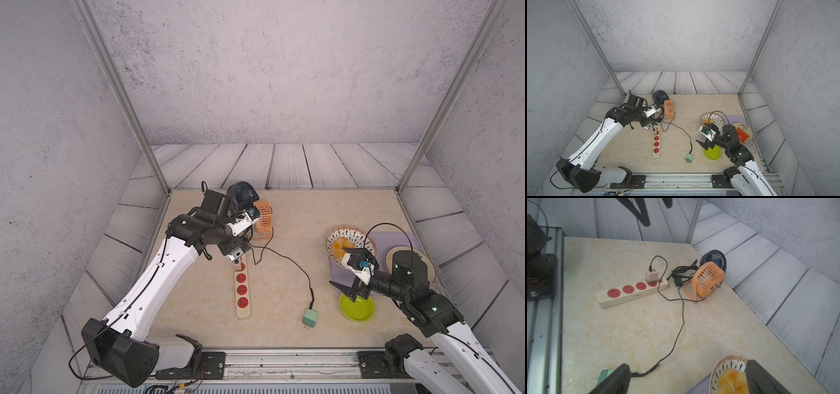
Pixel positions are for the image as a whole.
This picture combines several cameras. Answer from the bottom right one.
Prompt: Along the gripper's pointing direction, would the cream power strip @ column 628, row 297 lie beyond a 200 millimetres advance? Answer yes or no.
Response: Yes

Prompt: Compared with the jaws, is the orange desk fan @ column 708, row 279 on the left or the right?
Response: Right

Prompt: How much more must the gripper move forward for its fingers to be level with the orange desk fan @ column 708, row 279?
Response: 33.1 centimetres

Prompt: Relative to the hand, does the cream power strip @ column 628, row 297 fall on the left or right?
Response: Left

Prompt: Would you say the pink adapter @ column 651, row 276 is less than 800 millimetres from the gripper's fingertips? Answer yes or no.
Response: Yes

